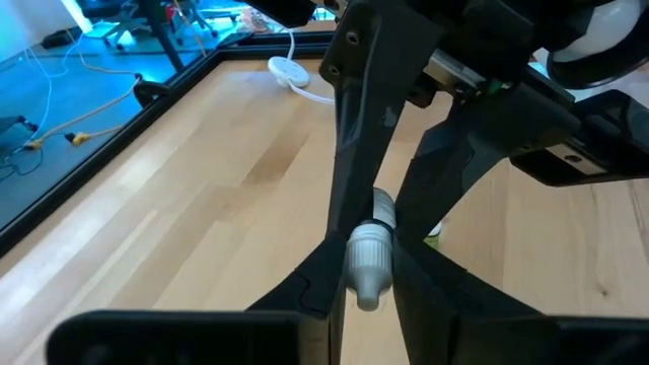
Query: Okay, how far behind the spot at <384, 91> does the spot at <53, 77> sit?
Result: 3.427 m.
Query: If I'm looking through this camera, how far away is the spot at <305, 280>?
Result: 0.069 m.
Query: Farther one, the spot at <134, 143> or the spot at <626, 200>?
Result: The spot at <134, 143>.
